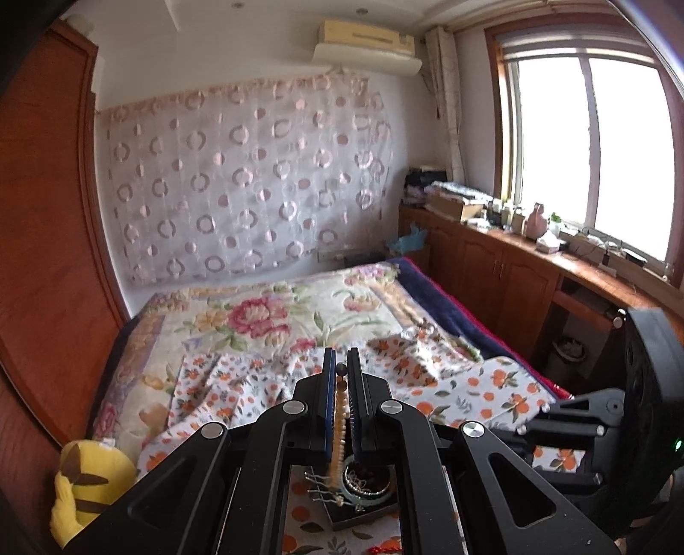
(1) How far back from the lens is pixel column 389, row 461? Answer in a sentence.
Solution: The distance between the lens and pixel column 389, row 461 is 0.07 m.
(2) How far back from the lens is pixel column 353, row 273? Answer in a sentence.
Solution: The distance between the lens and pixel column 353, row 273 is 1.41 m.
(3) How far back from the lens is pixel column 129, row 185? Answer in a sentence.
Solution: The distance between the lens and pixel column 129, row 185 is 1.35 m.
